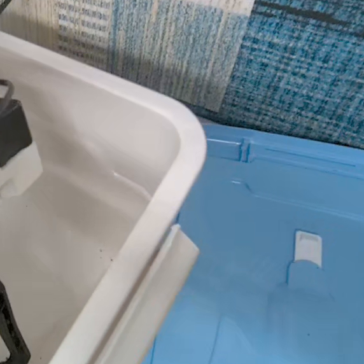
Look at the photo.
Depth reading at pixel 132,288?
Depth: 7.8 inches.
How far from the camera would you say pixel 336,97 is?
The depth is 18.0 inches.
So how far is pixel 126,247 from pixel 167,5?
That's roughly 11.6 inches.
What's the z-distance of pixel 167,5 from the camera?
Estimated at 17.2 inches.
pixel 187,25 further from lens than pixel 326,341
(Y/N)
Y
